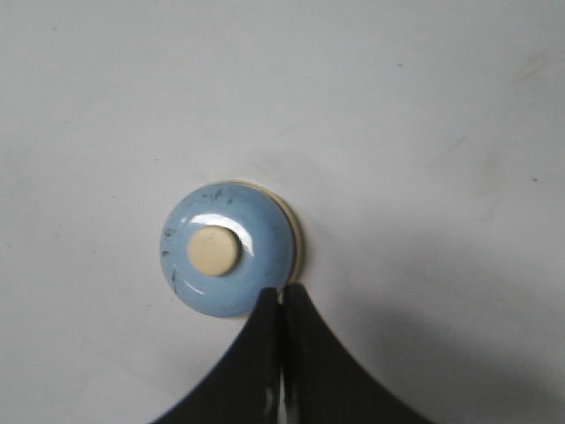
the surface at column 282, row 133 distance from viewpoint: 21.6 cm
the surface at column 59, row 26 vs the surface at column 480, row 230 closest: The surface at column 480, row 230
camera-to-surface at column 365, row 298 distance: 20.5 cm
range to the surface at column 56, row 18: 23.9 cm
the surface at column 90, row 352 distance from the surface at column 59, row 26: 17.2 cm
